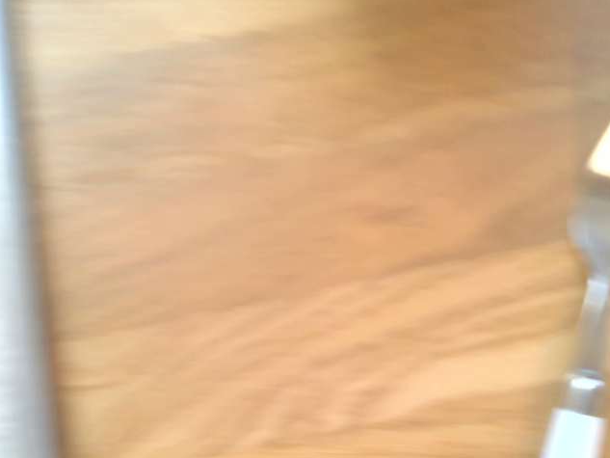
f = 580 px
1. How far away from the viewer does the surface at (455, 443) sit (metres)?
0.243 m
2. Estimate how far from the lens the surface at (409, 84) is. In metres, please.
0.252 m
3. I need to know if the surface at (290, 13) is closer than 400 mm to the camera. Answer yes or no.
Yes
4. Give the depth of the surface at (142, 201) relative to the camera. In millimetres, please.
246 mm
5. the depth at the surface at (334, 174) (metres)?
0.248 m
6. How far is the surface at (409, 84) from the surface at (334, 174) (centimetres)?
5.0 cm
